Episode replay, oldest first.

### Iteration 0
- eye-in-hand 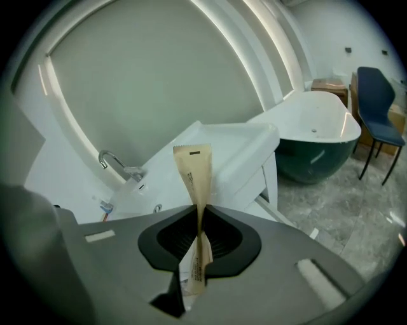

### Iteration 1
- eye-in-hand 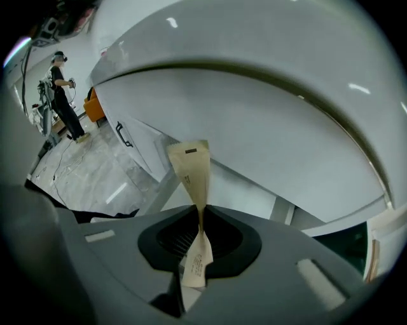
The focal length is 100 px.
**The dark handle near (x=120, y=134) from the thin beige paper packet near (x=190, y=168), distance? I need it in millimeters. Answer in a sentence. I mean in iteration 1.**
The straight-line distance between the dark handle near (x=120, y=134) and the thin beige paper packet near (x=190, y=168) is 413 millimeters.

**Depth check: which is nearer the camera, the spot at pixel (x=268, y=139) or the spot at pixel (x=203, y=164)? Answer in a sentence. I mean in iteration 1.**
Between the spot at pixel (x=268, y=139) and the spot at pixel (x=203, y=164), the one that comes first in depth is the spot at pixel (x=268, y=139).

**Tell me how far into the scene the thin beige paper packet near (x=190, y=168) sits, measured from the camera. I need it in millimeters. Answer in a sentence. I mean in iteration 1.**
Along the camera's viewing axis, the thin beige paper packet near (x=190, y=168) is 113 millimeters out.

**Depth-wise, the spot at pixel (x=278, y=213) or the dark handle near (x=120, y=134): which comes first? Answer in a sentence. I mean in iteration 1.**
Of the spot at pixel (x=278, y=213) and the dark handle near (x=120, y=134), the lower depth value goes to the spot at pixel (x=278, y=213).

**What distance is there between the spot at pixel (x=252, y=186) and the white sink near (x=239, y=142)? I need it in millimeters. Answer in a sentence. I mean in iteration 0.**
In the real scene, the spot at pixel (x=252, y=186) and the white sink near (x=239, y=142) are separated by 124 millimeters, point to point.

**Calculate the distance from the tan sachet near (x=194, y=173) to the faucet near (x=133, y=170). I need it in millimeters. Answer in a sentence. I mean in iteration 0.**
The estimated distance from the faucet near (x=133, y=170) to the tan sachet near (x=194, y=173) is 488 millimeters.

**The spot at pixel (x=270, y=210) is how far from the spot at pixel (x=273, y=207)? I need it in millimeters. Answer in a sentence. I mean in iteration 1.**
The distance of the spot at pixel (x=273, y=207) from the spot at pixel (x=270, y=210) is about 11 millimeters.

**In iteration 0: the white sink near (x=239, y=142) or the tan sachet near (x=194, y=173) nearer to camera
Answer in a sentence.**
Of the white sink near (x=239, y=142) and the tan sachet near (x=194, y=173), the one in front from the camera's view is the tan sachet.

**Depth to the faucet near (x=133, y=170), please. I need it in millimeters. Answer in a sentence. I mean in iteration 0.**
The distance from the camera to the faucet near (x=133, y=170) is 439 millimeters.

